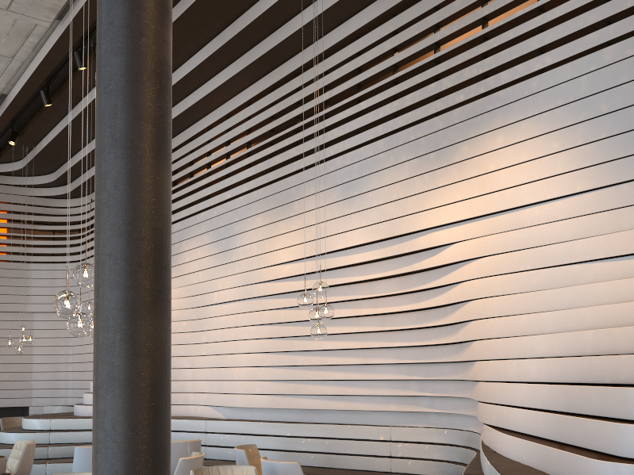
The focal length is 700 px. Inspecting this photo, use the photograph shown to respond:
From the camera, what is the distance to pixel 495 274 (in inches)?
234

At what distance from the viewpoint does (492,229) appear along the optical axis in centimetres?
606

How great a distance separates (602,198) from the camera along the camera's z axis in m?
5.23

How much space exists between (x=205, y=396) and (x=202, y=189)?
10.3 feet

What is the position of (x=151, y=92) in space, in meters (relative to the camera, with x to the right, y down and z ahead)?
(-0.81, -0.71, 3.59)

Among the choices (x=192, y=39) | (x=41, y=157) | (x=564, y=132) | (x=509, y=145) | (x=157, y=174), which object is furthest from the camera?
(x=41, y=157)

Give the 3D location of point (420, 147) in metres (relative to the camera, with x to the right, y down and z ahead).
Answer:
(0.99, -0.85, 6.87)

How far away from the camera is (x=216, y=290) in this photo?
9924 millimetres

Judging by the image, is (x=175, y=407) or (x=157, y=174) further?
(x=175, y=407)

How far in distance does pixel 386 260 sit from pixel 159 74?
4090mm

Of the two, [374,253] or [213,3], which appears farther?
[213,3]

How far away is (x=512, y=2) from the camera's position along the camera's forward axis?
6.28 m

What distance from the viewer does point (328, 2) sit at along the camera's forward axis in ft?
25.6

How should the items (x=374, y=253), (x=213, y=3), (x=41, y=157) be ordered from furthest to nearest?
(x=41, y=157), (x=213, y=3), (x=374, y=253)

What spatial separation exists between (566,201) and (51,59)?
7699mm

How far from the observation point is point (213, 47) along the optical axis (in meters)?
9.23

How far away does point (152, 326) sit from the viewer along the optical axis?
11.1ft

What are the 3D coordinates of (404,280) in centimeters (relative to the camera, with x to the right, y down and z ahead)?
(90, 44, 716)

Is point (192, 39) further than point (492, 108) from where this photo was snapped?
Yes

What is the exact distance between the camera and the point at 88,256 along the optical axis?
14506mm

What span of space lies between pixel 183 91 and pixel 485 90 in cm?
540

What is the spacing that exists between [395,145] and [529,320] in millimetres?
2494

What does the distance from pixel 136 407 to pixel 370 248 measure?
4.42 metres
